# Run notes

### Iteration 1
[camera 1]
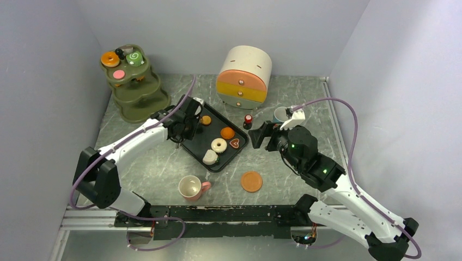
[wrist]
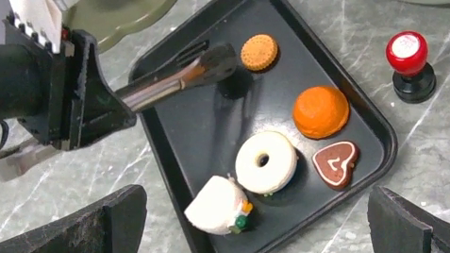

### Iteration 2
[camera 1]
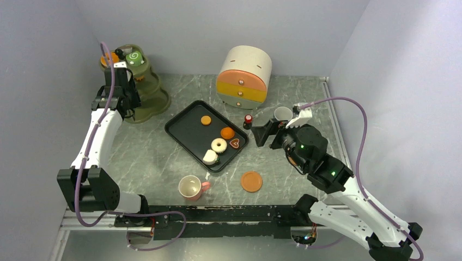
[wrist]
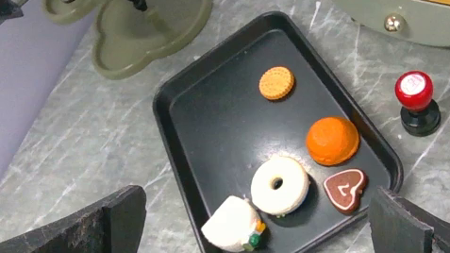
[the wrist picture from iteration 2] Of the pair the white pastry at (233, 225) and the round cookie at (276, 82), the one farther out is the round cookie.
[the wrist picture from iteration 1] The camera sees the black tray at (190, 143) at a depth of 20 inches.
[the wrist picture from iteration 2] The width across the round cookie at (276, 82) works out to 2 inches.
